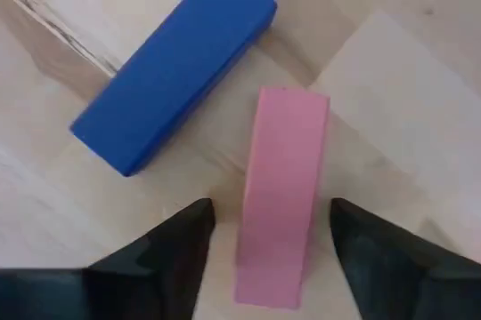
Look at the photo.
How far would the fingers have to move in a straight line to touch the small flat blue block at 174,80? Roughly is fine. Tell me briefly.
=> Measured from the fingertips, the small flat blue block at 174,80 is 6 centimetres away.
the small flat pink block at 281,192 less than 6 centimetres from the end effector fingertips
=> Yep
